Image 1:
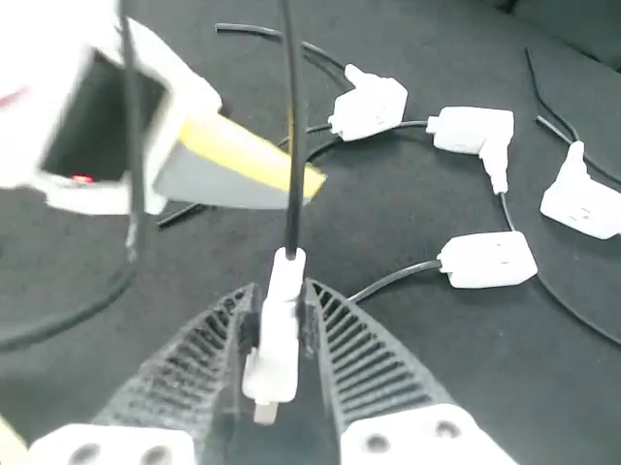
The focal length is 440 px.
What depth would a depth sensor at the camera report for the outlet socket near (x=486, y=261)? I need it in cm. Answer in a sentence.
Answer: From the lens, the outlet socket near (x=486, y=261) is about 26.1 cm away.
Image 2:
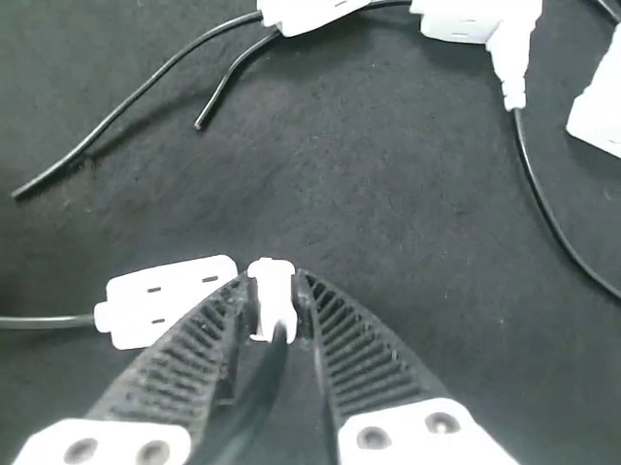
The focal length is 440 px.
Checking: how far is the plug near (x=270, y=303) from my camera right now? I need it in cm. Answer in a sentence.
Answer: The camera is separated from the plug near (x=270, y=303) by 12.9 cm.
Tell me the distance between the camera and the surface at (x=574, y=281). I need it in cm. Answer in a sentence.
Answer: The surface at (x=574, y=281) sits 20.3 cm from the camera.
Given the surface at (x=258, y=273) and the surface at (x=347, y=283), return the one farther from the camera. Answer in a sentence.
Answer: Looking at the surface at (x=258, y=273) and the surface at (x=347, y=283), the one further back is the surface at (x=347, y=283).
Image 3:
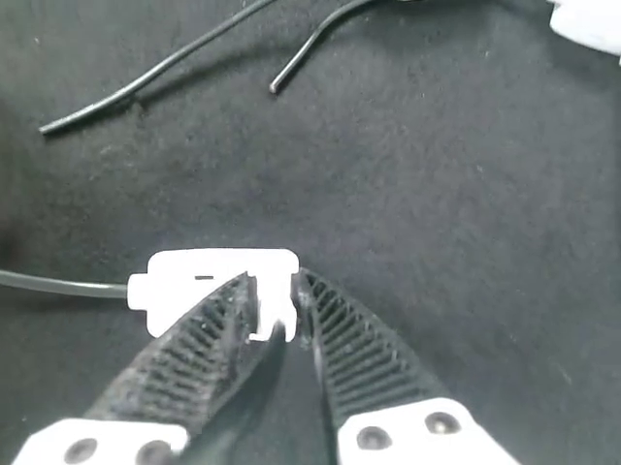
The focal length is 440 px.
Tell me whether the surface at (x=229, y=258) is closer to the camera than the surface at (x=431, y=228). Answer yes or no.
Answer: yes
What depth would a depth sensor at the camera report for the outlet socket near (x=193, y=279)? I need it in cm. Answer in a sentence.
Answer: The range from the camera to the outlet socket near (x=193, y=279) is 13.8 cm.
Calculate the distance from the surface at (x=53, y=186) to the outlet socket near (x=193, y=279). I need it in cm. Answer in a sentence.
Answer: Measured point to point, the surface at (x=53, y=186) and the outlet socket near (x=193, y=279) are 6.3 cm apart.
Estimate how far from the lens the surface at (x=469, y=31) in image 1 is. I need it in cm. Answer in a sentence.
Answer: The estimated depth of the surface at (x=469, y=31) in image 1 from the camera is 38.8 cm.
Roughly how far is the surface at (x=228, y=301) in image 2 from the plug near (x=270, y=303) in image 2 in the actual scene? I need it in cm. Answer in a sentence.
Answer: The Euclidean distance from the surface at (x=228, y=301) in image 2 to the plug near (x=270, y=303) in image 2 measures 1.5 cm.
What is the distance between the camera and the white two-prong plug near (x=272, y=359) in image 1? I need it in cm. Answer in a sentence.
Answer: The white two-prong plug near (x=272, y=359) in image 1 lies at roughly 12.3 cm from the camera.
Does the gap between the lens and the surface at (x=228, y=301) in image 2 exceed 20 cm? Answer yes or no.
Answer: no
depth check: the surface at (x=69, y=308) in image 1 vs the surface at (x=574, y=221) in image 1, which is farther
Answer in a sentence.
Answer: Of the surface at (x=69, y=308) in image 1 and the surface at (x=574, y=221) in image 1, the one farther from the camera is the surface at (x=574, y=221) in image 1.
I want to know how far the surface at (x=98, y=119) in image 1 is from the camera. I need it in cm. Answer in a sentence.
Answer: The distance from the camera to the surface at (x=98, y=119) in image 1 is 12.6 cm.
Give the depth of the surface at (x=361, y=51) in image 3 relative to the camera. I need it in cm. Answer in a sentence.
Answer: From the lens, the surface at (x=361, y=51) in image 3 is about 17.2 cm away.
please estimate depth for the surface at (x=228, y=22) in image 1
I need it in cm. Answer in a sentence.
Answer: Relative to the camera, the surface at (x=228, y=22) in image 1 sits at a depth of 36.5 cm.
